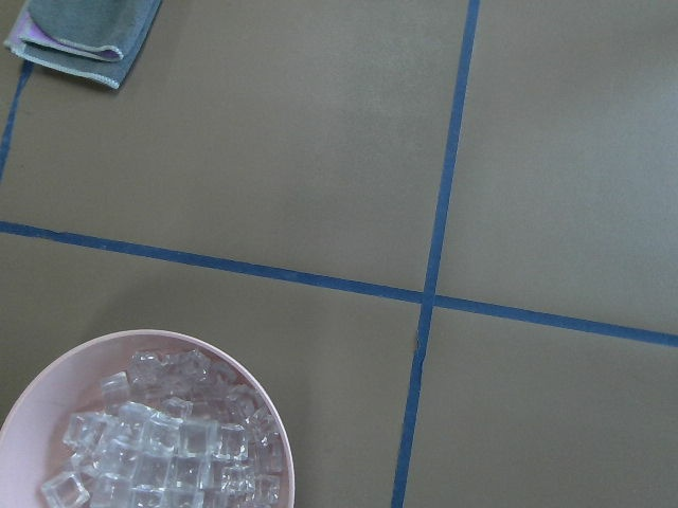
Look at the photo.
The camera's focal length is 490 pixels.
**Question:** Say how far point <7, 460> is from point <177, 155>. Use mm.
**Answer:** I get 270 millimeters.

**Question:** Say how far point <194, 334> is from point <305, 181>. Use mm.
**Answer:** I get 167 millimeters.

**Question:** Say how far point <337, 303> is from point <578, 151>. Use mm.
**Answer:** I get 258 millimeters.

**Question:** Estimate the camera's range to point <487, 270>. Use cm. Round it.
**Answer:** Roughly 43 centimeters.

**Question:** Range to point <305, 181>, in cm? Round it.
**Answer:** 44 centimeters.

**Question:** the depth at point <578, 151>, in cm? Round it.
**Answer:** Roughly 44 centimeters.

